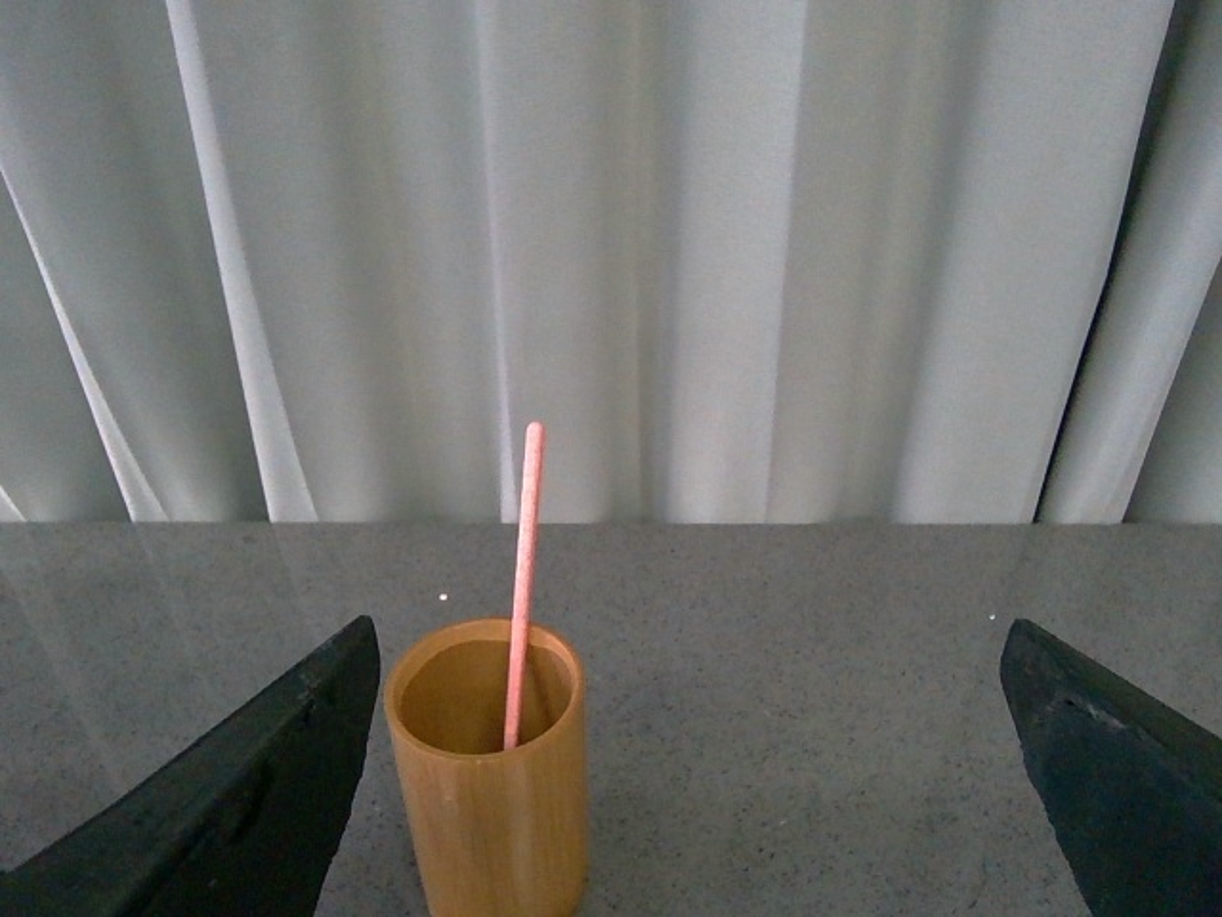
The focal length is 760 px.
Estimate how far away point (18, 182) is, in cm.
49.0
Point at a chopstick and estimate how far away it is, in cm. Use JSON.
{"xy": [520, 575], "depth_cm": 32.1}
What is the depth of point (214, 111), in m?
0.461
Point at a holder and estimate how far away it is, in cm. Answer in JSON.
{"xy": [487, 788], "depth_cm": 28.1}
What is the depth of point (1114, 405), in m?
0.572
